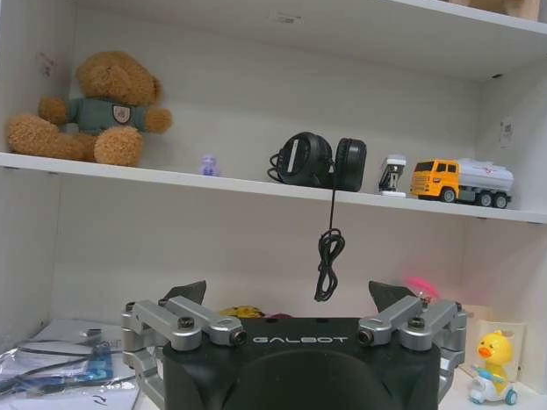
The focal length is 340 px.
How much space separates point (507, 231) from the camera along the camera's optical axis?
751 mm

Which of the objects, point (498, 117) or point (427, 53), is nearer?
point (427, 53)

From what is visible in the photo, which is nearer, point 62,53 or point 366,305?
point 62,53

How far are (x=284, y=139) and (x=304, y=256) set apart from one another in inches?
10.91

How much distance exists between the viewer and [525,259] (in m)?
0.70

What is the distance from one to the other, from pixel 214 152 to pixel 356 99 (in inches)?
14.09

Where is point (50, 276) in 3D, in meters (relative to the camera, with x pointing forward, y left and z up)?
(0.701, 0.462, -0.149)

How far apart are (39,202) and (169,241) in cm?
25.6

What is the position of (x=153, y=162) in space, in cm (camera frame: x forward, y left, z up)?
(74.2, 26.0, 9.1)

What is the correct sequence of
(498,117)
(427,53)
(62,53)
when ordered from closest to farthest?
1. (62,53)
2. (427,53)
3. (498,117)

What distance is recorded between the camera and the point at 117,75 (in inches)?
24.43

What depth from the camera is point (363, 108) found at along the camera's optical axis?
82.0 centimetres

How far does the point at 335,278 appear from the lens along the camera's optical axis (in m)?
0.59

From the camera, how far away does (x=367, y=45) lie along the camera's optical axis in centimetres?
73.3

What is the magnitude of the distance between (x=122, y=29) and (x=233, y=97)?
0.27 m

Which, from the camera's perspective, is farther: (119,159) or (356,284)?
(356,284)

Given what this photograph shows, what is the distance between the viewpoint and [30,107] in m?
0.56

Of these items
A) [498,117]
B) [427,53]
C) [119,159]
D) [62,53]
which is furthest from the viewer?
[498,117]

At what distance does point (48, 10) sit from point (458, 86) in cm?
89.7

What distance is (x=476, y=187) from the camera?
0.69 m

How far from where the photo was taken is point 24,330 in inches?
24.04

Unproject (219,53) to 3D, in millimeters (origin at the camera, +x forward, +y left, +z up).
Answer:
(757, 118, 335)

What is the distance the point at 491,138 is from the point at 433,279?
1.221ft
